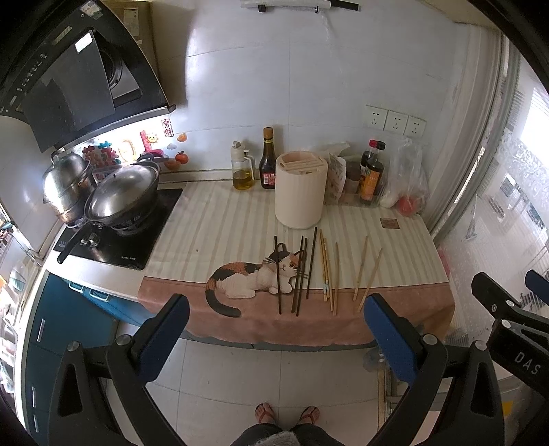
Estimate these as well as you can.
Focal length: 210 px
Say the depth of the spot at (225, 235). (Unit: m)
0.638 meters
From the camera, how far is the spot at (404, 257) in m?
0.573 meters
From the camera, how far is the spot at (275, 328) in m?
0.499 meters
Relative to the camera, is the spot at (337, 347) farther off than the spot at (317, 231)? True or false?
true
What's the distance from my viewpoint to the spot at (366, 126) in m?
0.626 meters
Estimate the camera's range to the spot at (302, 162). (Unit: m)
0.549 meters
